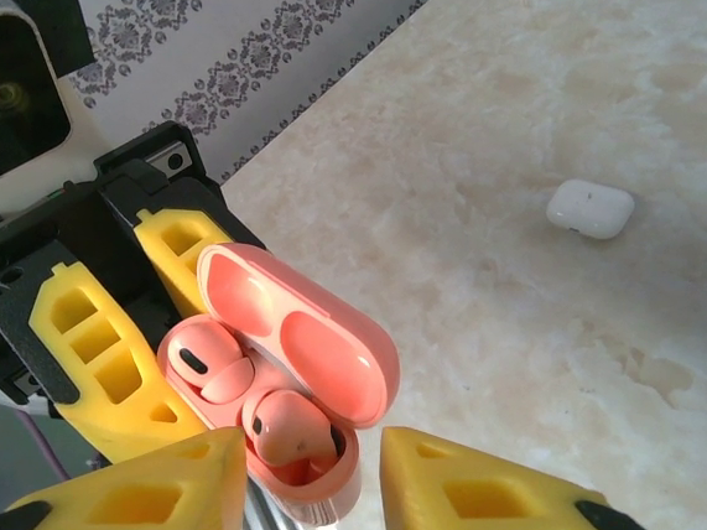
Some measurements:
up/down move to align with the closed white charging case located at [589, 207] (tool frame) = Down by 5.4 centimetres.
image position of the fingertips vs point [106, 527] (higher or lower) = Higher.
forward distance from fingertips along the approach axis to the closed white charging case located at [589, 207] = 30.1 centimetres.
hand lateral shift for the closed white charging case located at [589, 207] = Right by 22.5 centimetres.
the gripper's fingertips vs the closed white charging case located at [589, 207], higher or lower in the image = Lower.
